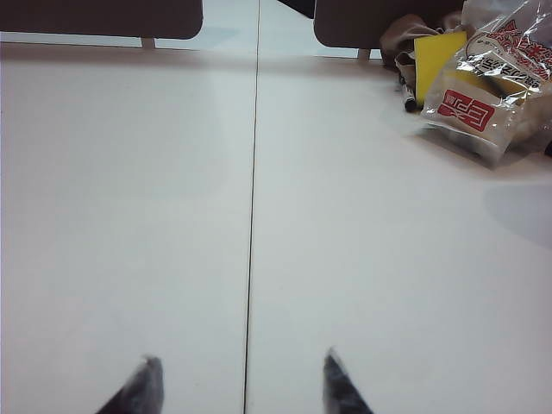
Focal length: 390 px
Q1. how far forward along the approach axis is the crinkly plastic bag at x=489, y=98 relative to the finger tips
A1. 37.1 centimetres or so.

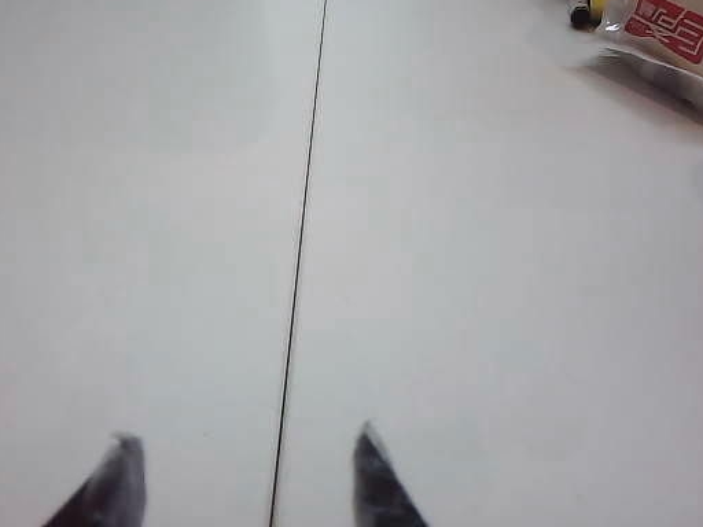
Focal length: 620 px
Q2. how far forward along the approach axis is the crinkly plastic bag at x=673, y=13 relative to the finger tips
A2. 37.1 centimetres or so.

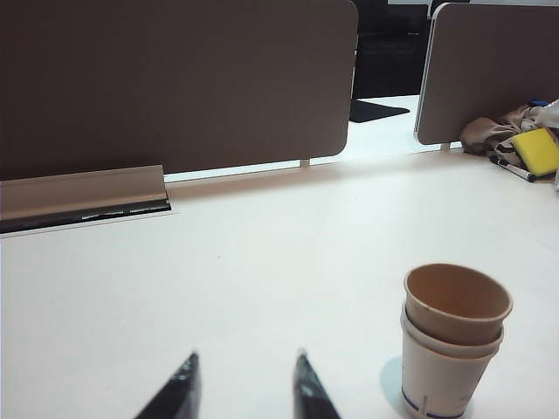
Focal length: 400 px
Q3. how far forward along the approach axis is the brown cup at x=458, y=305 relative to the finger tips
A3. 19.4 centimetres or so.

